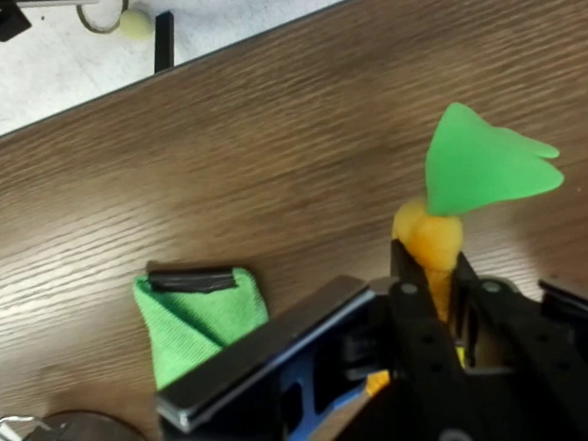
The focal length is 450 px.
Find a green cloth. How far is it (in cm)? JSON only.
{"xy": [197, 322], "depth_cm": 26.9}
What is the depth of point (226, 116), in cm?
21.9
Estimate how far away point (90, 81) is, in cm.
95.0
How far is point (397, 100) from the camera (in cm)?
21.2
